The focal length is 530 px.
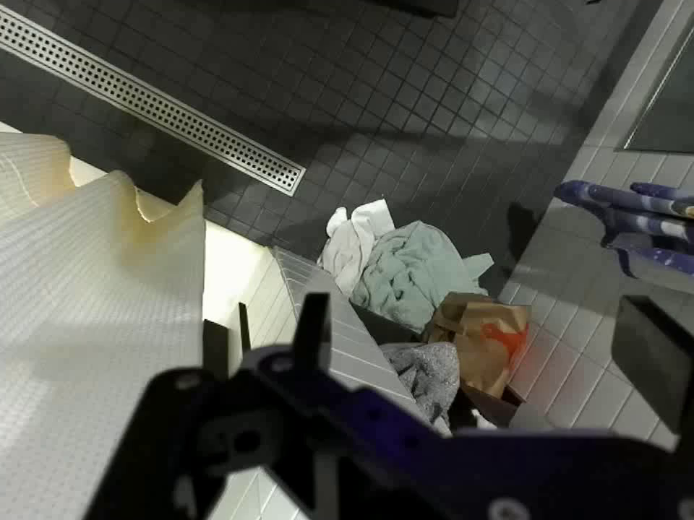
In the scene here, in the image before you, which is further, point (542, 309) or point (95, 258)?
point (542, 309)

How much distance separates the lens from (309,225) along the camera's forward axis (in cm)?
127.4

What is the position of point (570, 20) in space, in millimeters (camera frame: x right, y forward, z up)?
(558, 1293, 598)

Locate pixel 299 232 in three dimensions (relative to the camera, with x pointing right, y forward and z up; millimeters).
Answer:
(-112, 1273, 67)

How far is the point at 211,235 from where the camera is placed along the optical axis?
1.193 metres

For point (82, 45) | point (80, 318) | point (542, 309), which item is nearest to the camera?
point (80, 318)

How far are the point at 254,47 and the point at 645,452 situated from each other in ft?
3.916

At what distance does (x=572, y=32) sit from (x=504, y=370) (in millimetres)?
864

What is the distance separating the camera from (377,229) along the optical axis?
1.300 meters

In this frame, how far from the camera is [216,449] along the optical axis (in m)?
0.111

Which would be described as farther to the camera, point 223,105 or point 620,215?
point 223,105

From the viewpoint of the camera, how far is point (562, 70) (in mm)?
1322

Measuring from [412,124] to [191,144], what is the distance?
0.512 metres

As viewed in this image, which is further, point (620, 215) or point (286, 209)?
point (286, 209)

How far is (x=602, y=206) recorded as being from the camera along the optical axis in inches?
37.64

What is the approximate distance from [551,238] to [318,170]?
0.625 meters

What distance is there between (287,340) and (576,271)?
2.583 feet

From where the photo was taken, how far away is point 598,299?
1101mm

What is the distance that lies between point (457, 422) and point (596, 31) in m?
1.042

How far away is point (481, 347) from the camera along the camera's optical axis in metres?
1.116

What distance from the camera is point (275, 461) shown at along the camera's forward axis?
0.383 ft

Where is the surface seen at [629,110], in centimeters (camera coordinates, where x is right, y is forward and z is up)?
(70.1, 128.0, 37.3)

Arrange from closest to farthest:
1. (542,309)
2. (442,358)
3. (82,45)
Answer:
(442,358) → (82,45) → (542,309)
